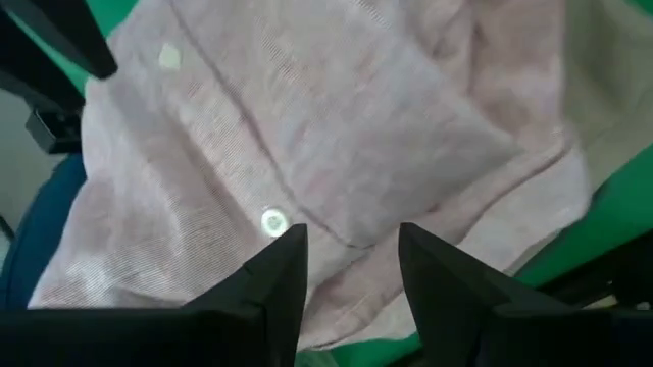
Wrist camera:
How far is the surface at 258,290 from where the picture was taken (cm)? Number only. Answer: 6.2
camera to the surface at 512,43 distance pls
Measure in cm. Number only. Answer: 16.7
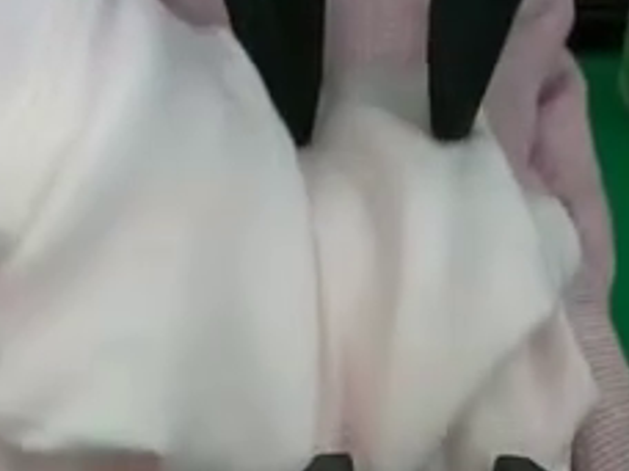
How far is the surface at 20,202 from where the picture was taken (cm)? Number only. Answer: 12.6
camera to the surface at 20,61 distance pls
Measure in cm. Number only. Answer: 13.5
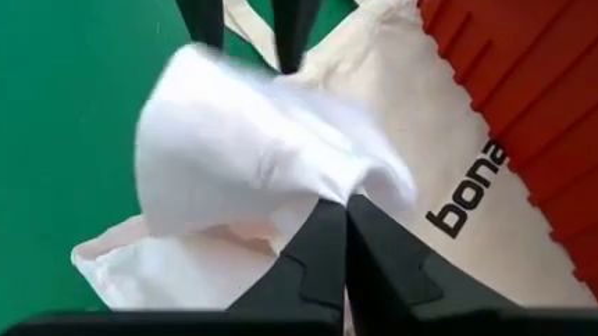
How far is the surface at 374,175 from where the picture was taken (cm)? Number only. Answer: 12.4
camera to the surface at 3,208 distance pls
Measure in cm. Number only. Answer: 29.4
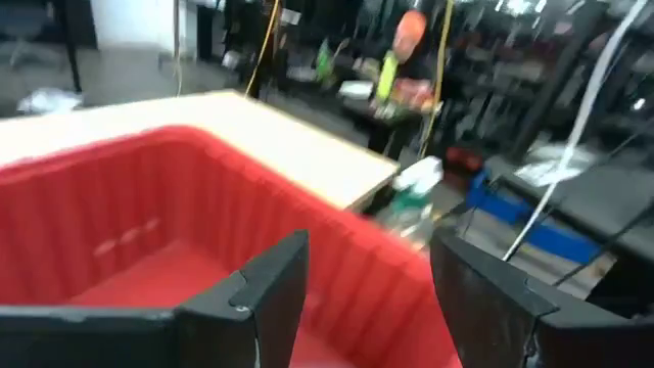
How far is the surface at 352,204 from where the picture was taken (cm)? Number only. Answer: 70.1
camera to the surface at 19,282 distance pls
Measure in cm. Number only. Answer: 37.2
